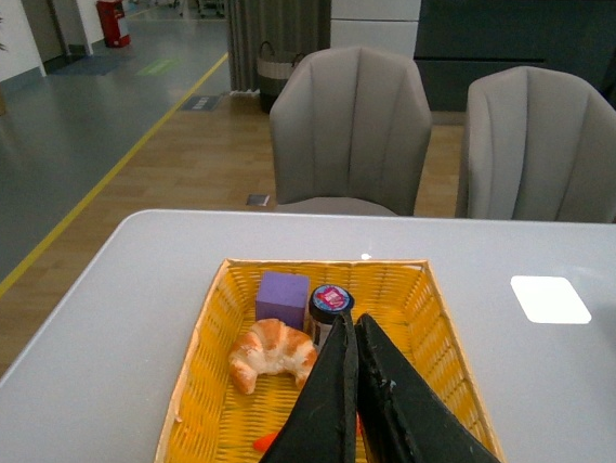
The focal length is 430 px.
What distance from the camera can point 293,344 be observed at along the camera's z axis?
47.4cm

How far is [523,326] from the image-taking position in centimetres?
56.6

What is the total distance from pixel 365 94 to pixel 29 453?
38.45 inches

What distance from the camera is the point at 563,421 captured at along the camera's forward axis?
451 millimetres

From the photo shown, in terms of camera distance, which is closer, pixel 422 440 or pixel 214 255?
pixel 422 440

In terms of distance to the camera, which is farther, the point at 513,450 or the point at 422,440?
the point at 513,450

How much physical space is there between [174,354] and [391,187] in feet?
2.610

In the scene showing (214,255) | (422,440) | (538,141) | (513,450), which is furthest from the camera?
(538,141)

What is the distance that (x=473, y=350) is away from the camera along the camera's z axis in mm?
529

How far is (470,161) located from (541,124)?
200 millimetres

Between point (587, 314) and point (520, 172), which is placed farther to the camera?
point (520, 172)

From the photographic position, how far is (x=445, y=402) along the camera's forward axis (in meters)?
0.432

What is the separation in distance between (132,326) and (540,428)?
499mm

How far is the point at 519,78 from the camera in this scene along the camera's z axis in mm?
1009

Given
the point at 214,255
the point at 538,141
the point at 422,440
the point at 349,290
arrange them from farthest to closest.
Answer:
the point at 538,141 > the point at 214,255 > the point at 349,290 > the point at 422,440

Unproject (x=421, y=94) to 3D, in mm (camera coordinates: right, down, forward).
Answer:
(275, -329, 1043)

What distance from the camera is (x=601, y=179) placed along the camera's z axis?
101.8cm

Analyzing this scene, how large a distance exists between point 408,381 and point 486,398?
46.4 cm

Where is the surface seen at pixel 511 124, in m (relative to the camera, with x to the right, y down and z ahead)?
(0.478, -0.252, 1.008)

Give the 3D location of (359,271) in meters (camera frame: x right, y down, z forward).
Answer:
(0.069, 0.053, 0.570)

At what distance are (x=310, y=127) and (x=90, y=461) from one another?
91.5cm

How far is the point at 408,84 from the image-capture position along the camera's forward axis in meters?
1.039

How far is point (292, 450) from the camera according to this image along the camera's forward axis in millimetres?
61
